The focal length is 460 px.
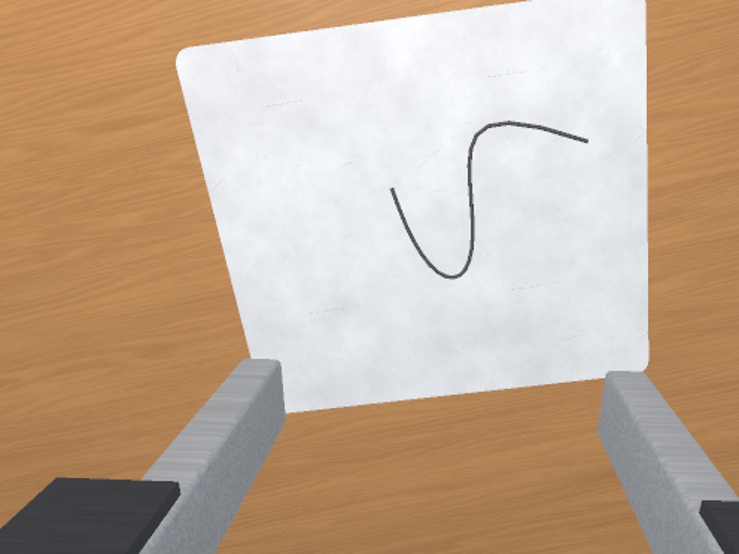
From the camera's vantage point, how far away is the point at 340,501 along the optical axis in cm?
47.0

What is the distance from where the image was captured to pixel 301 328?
0.419 m

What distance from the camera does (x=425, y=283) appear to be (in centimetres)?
38.9

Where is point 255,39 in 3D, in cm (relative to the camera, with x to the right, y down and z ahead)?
(-8.1, -17.6, 35.2)

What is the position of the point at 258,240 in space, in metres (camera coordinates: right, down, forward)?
(-0.087, -0.031, 0.400)

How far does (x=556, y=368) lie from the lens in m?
0.394

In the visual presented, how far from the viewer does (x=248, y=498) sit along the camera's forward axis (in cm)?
48.3

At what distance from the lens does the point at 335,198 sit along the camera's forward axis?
1.242 ft

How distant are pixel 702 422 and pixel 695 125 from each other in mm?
268

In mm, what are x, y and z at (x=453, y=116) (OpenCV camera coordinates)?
(66, -124, 344)

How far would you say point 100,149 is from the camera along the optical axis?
397mm

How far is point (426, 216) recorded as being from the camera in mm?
371

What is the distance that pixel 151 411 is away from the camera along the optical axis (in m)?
0.467

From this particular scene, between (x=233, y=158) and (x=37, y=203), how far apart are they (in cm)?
16.6
